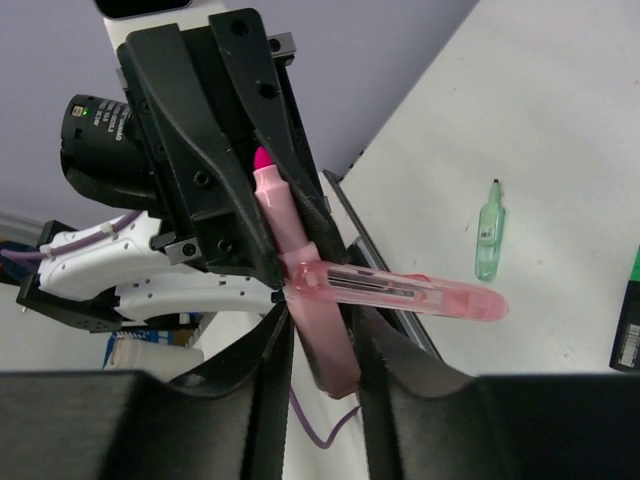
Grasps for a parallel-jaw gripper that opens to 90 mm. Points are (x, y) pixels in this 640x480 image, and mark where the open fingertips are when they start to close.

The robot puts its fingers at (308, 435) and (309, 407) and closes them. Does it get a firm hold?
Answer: Yes

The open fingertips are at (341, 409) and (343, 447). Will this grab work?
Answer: Yes

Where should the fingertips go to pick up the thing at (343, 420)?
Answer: [[326, 428], [326, 456]]

